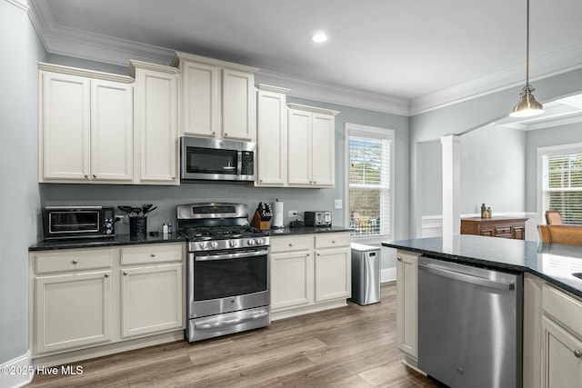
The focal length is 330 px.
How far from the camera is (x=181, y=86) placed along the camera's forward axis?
10.5 feet

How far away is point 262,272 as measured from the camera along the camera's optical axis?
3.33 meters

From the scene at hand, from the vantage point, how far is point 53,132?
2.76m

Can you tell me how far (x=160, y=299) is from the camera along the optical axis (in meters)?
2.89

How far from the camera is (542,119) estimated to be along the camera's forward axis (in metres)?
6.39

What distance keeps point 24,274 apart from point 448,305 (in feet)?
9.69

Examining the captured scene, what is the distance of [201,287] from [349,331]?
4.93 ft

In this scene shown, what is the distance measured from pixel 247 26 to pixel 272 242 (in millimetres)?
2084

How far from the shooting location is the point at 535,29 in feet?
9.77

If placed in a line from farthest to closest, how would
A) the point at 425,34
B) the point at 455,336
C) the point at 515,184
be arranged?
1. the point at 515,184
2. the point at 425,34
3. the point at 455,336

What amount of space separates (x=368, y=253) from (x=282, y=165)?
1513 mm

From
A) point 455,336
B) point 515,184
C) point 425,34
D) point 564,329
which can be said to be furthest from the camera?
point 515,184

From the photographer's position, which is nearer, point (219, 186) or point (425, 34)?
point (425, 34)

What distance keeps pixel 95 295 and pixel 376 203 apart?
3.82 meters

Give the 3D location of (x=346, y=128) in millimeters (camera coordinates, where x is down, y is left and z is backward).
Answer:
(-935, -798, -4703)

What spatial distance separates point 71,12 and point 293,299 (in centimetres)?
335

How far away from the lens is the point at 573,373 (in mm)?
1463

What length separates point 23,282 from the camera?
236 cm

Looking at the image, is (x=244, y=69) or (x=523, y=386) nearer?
(x=523, y=386)

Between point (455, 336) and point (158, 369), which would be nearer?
point (455, 336)

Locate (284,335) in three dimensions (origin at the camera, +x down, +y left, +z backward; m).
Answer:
(1.36, 0.07, -3.15)

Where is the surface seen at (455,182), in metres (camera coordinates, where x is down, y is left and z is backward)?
(-0.17, -2.31, -4.63)

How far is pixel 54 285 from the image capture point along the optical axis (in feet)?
8.27
